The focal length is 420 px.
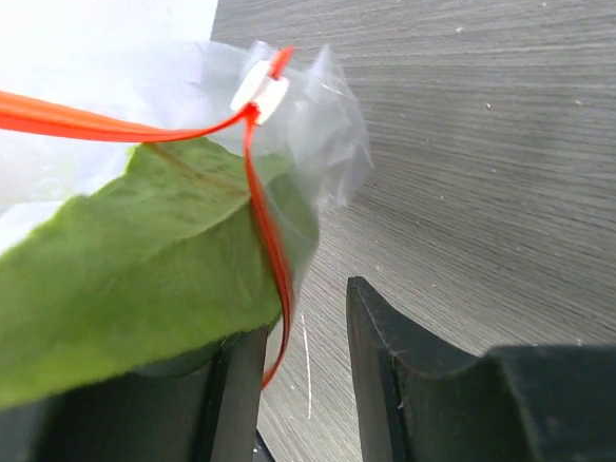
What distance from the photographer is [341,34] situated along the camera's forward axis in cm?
33.0

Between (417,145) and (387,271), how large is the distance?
79mm

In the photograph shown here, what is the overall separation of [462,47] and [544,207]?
105mm

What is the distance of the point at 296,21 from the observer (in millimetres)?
394

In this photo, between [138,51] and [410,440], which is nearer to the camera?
[410,440]

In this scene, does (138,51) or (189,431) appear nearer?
(189,431)

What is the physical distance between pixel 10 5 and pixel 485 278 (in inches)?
25.66

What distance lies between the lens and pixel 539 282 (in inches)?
7.10

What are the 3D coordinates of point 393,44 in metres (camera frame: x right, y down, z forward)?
(0.058, -0.125, 0.277)

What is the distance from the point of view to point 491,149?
0.208 meters

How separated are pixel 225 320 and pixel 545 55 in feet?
0.618

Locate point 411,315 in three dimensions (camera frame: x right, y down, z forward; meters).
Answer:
(0.060, 0.049, 0.238)

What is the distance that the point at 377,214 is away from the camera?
0.273 meters

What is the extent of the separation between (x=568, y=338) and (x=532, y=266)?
0.109ft

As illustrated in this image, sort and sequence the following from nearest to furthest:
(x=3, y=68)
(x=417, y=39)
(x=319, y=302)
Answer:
1. (x=417, y=39)
2. (x=319, y=302)
3. (x=3, y=68)

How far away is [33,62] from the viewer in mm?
560

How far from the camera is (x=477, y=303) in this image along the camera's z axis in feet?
0.671

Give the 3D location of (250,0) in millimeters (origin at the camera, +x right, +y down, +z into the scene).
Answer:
(-69, -278, 498)

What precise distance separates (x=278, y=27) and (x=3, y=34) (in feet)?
1.255

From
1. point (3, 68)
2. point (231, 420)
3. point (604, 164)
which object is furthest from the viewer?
point (3, 68)

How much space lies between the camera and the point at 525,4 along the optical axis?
7.86 inches

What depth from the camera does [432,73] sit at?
0.805 ft

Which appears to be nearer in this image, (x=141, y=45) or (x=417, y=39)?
(x=417, y=39)
